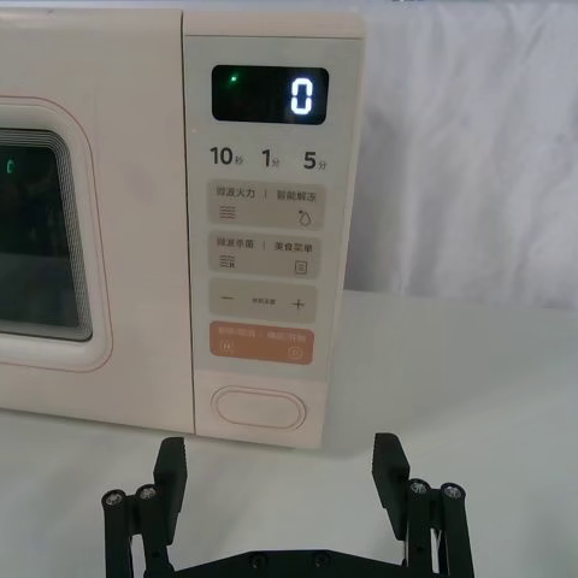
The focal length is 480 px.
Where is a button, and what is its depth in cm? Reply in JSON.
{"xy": [246, 406], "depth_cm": 28.9}
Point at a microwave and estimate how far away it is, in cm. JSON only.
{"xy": [114, 187], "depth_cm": 24.3}
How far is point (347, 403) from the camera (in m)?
0.359
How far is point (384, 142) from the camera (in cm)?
55.1
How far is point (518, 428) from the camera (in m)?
0.341
